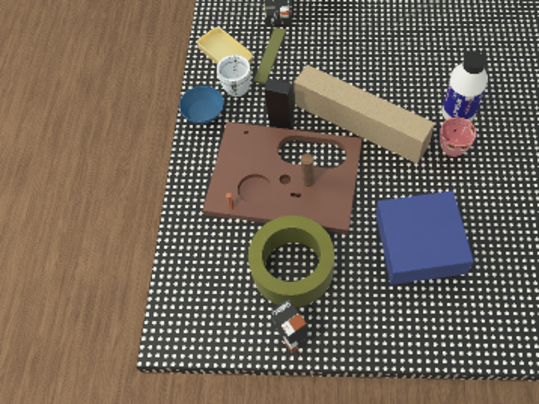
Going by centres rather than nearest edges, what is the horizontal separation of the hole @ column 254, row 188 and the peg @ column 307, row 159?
8 cm
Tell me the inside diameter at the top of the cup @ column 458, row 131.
5 cm
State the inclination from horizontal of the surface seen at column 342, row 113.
89°
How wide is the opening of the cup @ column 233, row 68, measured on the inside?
4 cm
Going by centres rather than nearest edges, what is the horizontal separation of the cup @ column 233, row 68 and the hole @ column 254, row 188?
20 cm
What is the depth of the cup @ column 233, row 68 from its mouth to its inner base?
4 cm
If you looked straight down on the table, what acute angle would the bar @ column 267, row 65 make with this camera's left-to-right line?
73°
